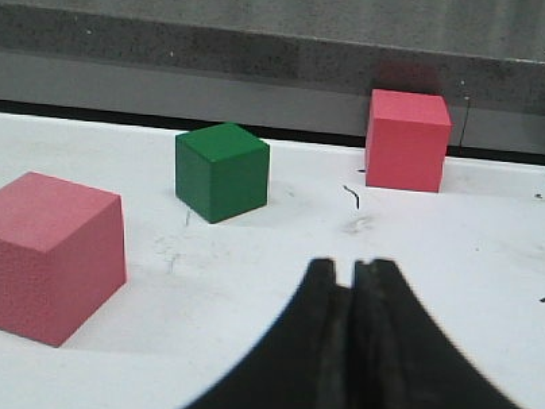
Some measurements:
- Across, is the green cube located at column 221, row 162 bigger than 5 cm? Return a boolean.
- True
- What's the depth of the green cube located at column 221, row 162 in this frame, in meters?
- 0.440 m.
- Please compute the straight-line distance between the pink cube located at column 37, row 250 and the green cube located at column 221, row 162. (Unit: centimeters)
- 14.5 cm.
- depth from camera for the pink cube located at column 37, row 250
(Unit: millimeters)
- 314 mm.
